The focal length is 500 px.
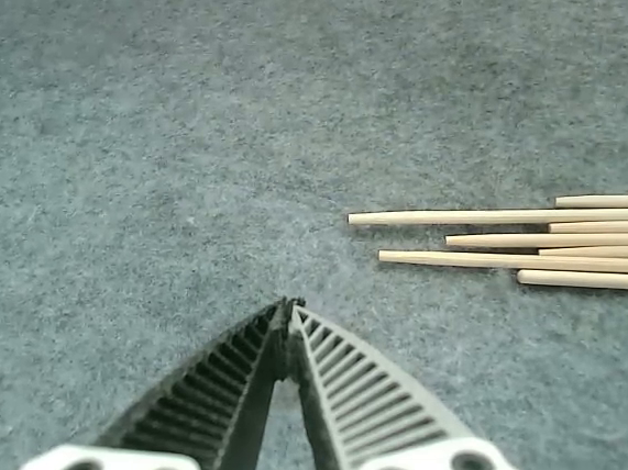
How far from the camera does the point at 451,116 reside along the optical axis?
0.250 meters

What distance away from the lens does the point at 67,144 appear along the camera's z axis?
26.1cm

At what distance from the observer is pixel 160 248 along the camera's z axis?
0.222 m

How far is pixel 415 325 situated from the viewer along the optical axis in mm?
196

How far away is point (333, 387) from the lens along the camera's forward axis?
3.95 inches

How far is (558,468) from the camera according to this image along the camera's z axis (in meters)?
0.169

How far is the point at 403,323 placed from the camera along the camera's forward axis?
197 millimetres

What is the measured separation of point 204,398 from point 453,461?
4.6 centimetres

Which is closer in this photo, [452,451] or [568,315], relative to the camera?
[452,451]

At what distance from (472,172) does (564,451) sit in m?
0.119

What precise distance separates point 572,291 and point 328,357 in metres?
0.134

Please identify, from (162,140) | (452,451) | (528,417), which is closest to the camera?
(452,451)

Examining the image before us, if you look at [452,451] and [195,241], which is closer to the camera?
[452,451]

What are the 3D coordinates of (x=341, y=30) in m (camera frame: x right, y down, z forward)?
(0.016, -0.119, 0.290)

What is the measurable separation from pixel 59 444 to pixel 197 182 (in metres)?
0.123

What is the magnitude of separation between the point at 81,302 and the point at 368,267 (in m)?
0.123

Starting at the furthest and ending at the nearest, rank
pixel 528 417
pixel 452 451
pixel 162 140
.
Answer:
pixel 162 140, pixel 528 417, pixel 452 451

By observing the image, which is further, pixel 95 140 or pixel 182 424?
pixel 95 140

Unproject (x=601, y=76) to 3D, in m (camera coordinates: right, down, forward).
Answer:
(0.146, -0.081, 0.258)

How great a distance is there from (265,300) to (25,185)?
5.57 inches

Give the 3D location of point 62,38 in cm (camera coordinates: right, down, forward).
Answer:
(-15.9, -12.4, 31.1)

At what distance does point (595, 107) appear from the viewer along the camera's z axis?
0.248 m

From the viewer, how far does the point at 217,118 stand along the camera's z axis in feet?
0.858
